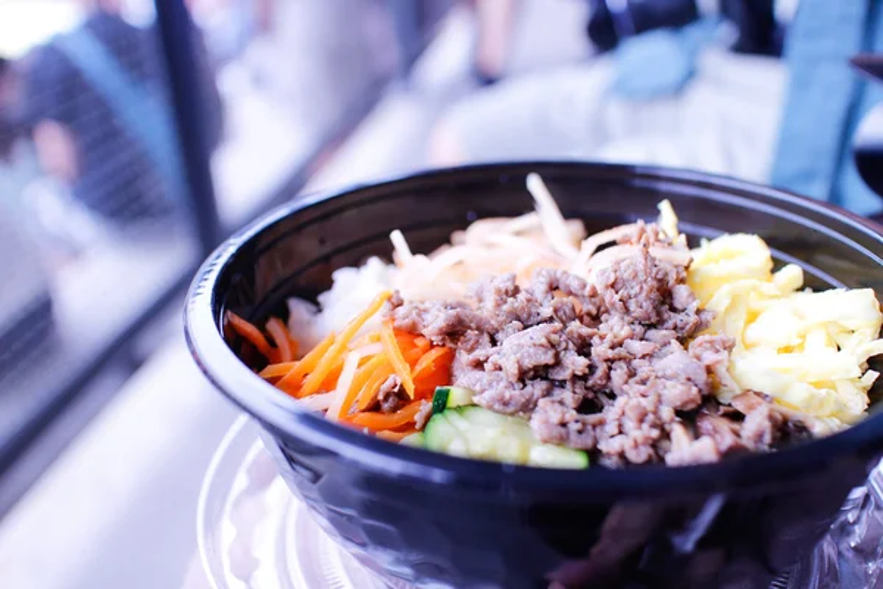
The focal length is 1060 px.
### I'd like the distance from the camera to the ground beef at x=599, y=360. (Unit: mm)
234

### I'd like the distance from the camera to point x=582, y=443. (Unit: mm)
215

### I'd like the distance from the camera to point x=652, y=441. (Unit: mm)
212

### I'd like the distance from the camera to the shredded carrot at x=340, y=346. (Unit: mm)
250

